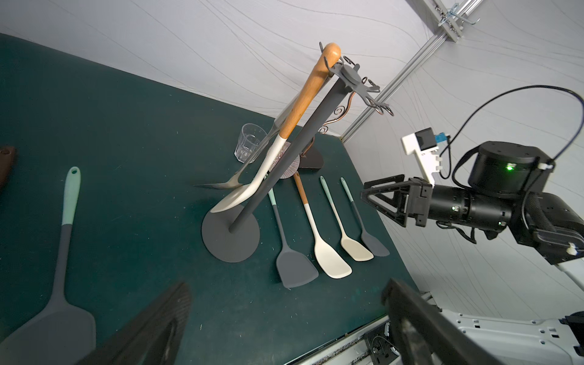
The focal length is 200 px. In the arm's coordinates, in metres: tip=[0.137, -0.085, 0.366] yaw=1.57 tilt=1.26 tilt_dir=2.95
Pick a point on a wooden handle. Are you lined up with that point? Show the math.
Wooden handle: pixel (331, 52)
Going straight down, the gripper lands at: (174, 349)
Error right in the image ≈ 0.024 m
Error up in the image ≈ 0.204 m
Image right, in the arm's axes = (cos(yaw), sin(yaw)) = (cos(1.57), sin(1.57)) = (0.001, 1.000)
Image up, in the arm's axes = (-sin(yaw), cos(yaw)) = (-1.000, 0.001)
Move = error right * image right + error up * image up = 0.024 * (0.001, 1.000) + 0.204 * (-1.000, 0.001) = (-0.204, 0.024) m
Target = tip + move = (0.137, -0.085) + (-0.204, 0.024) = (-0.067, -0.061) m
Length of the move = sqrt((-0.204)^2 + 0.024^2) = 0.205 m
Lined up (within 0.02 m)? 0.205 >= 0.02, so no
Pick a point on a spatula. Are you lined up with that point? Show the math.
Spatula: pixel (55, 338)
Going straight down, the gripper lands at: (174, 349)
Error right in the image ≈ -0.148 m
Error up in the image ≈ 0.006 m
Image right, in the arm's axes = (cos(yaw), sin(yaw)) = (cos(1.57), sin(1.57)) = (0.001, 1.000)
Image up, in the arm's axes = (-sin(yaw), cos(yaw)) = (-1.000, 0.001)
Move = error right * image right + error up * image up = -0.148 * (0.001, 1.000) + 0.006 * (-1.000, 0.001) = (-0.006, -0.148) m
Target = tip + move = (0.137, -0.085) + (-0.006, -0.148) = (0.131, -0.233) m
Length of the move = sqrt((-0.006)^2 + (-0.148)^2) = 0.148 m
Lined up (within 0.02 m)? 0.148 >= 0.02, so no
